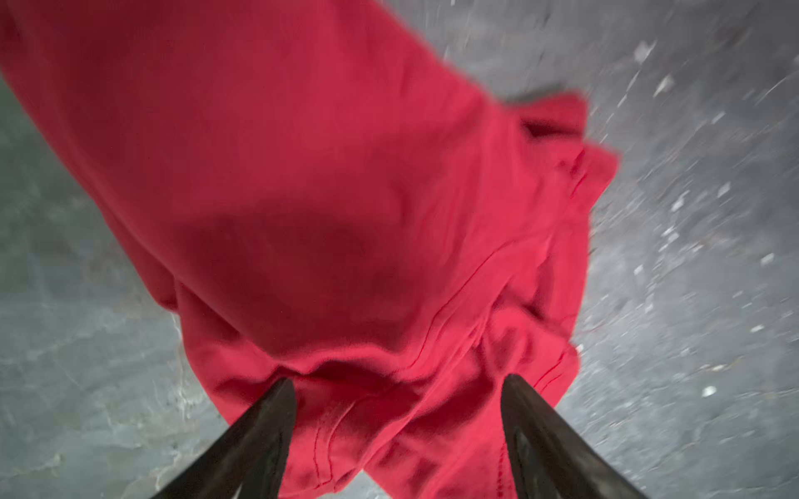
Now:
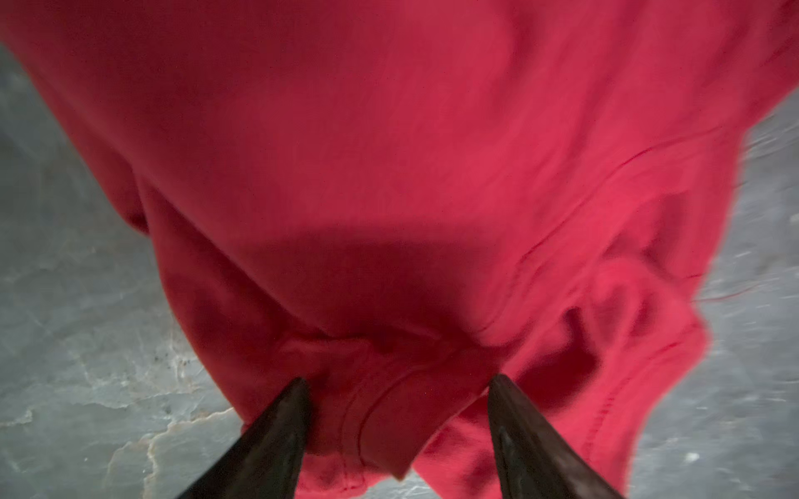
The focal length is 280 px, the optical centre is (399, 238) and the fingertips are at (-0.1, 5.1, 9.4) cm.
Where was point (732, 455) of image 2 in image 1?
[621, 451]
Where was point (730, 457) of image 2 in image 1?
[620, 452]
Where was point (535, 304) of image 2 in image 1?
[447, 344]
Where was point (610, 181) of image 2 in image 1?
[486, 263]
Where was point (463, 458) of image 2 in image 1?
[408, 465]
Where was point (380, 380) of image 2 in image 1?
[341, 405]
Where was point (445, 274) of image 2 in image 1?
[384, 332]
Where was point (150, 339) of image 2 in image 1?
[164, 387]
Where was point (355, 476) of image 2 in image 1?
[323, 479]
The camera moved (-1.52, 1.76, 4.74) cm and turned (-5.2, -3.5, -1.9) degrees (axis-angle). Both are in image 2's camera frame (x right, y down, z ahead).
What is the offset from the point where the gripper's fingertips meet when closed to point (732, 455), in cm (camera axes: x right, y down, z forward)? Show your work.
Same point in image 1: (621, 451)
Lens distortion: small
With the camera's turn undone = (621, 451) rotated by (5.2, 3.5, 1.9) degrees = (628, 430)
Parallax in x = 628 - 732 = -104 px
Pixels from centre = 628 - 399 = 229 px
Depth = (focal length * move right - pixels from centre * move ahead) / parallax = (280 * (-1.52) - 229 * 4.74) / (-104) = (-425.6 - 1085.46) / (-104) = -1511.06 / (-104) = 14.5 cm
Right of the camera ≈ 17.3 cm
Down from the camera ≈ 10.5 cm
From the fingertips = (right, down, depth) - fingertips = (17.3, 10.5, 14.5) - (-0.1, 5.1, 9.4) = (17.4, 5.4, 5.1) cm
Between the fingers? no
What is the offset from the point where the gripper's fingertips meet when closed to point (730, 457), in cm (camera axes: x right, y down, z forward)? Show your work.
Same point in image 1: (620, 452)
Lens distortion: small
With the camera's turn undone = (620, 452) rotated by (5.2, 3.5, 1.9) degrees = (627, 431)
Parallax in x = 627 - 730 = -103 px
Pixels from centre = 627 - 399 = 228 px
Depth = (focal length * move right - pixels from centre * move ahead) / parallax = (280 * (-1.52) - 228 * 4.74) / (-103) = (-425.6 - 1080.72) / (-103) = -1506.32 / (-103) = 14.6 cm
Right of the camera ≈ 17.3 cm
Down from the camera ≈ 10.7 cm
From the fingertips = (right, down, depth) - fingertips = (17.3, 10.7, 14.6) - (-0.1, 5.1, 9.4) = (17.4, 5.6, 5.2) cm
Between the fingers? no
